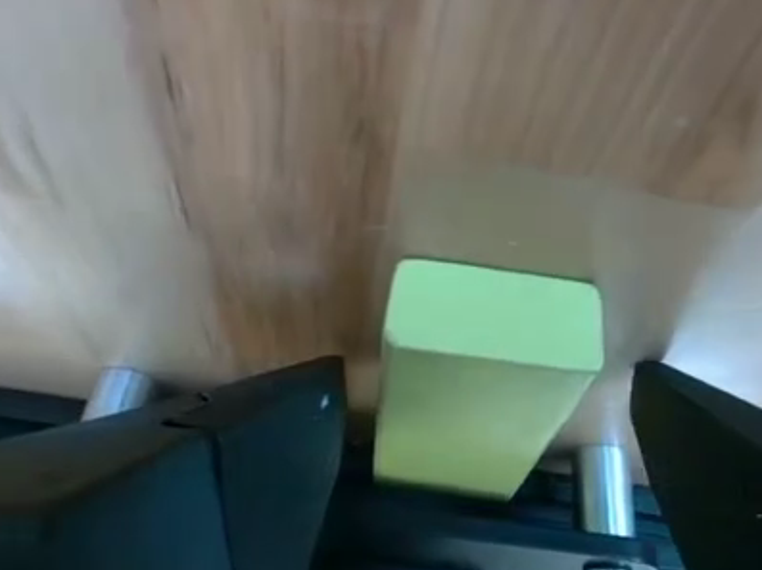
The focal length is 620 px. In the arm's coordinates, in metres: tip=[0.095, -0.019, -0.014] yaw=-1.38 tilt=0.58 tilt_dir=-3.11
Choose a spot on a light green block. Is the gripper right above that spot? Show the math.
Light green block: at (490, 377)
Where the gripper would land: (491, 391)
Error right in the picture: about -0.001 m
Error up in the picture: about 0.019 m
Picture right, in the arm's axes = (cos(yaw), sin(yaw)) = (cos(-1.38), sin(-1.38)) = (0.190, -0.982)
Picture up, in the arm's axes = (-sin(yaw), cos(yaw)) = (0.982, 0.190)
Move = error right * picture right + error up * picture up = -0.001 * (0.190, -0.982) + 0.019 * (0.982, 0.190) = (0.018, 0.005) m
Target = tip + move = (0.095, -0.019) + (0.018, 0.005) = (0.113, -0.014) m
Length of the move = sqrt(0.018^2 + 0.005^2) = 0.019 m
Lined up (within 0.02 m)? 0.019 < 0.02, so yes
